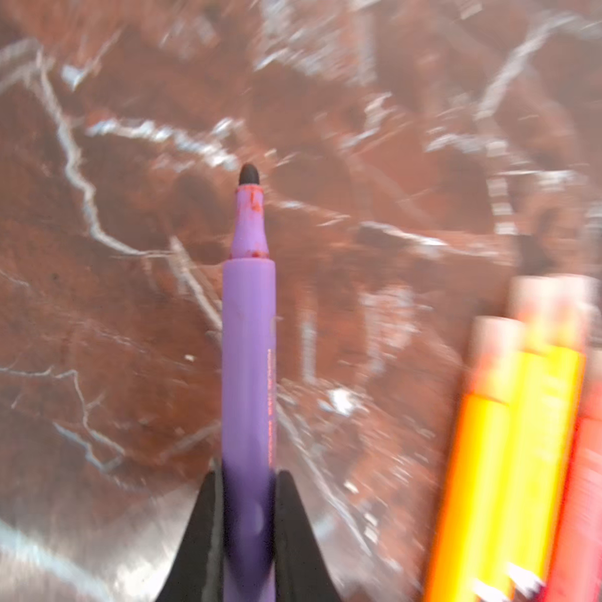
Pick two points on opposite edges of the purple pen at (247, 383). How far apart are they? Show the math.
Actual span ≈ 1.4 cm
Opposite edges: (222, 383), (274, 383)
Apparent span = 274 - 222 = 52 px
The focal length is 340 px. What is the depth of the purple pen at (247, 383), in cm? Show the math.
Distance = focal length · actual span / apparent span = 340 · 1.4 / 52 = 9.2 cm
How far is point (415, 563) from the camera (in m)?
0.142
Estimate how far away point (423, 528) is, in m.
0.144
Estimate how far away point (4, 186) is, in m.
0.115
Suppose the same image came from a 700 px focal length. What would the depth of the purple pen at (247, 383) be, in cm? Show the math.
Distance = focal length · actual span / apparent span = 700 · 1.4 / 52 = 18.8 cm
